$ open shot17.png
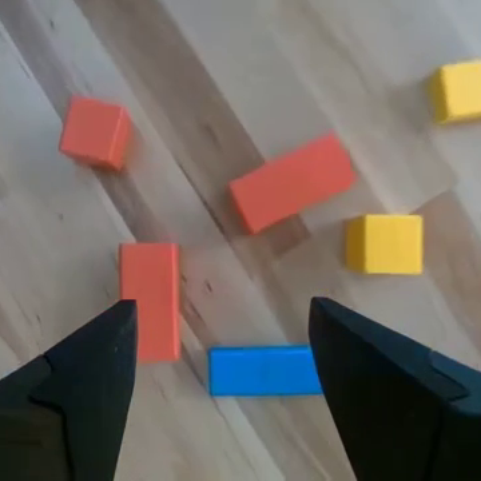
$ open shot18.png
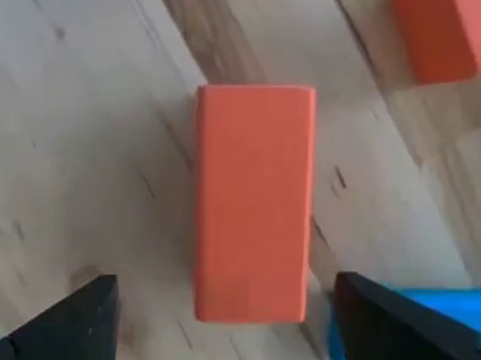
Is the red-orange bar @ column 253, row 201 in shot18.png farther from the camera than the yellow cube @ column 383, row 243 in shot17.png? no
